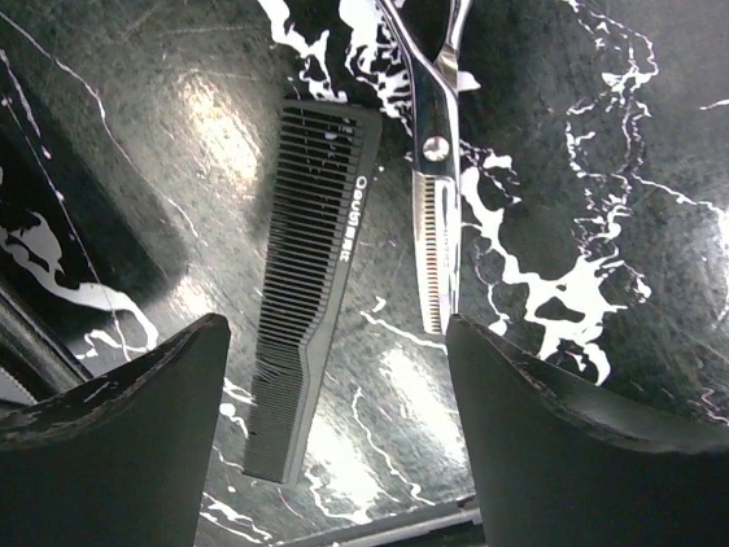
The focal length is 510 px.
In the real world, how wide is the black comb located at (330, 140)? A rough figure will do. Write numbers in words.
Three centimetres
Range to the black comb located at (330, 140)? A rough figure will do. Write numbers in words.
Fifteen centimetres
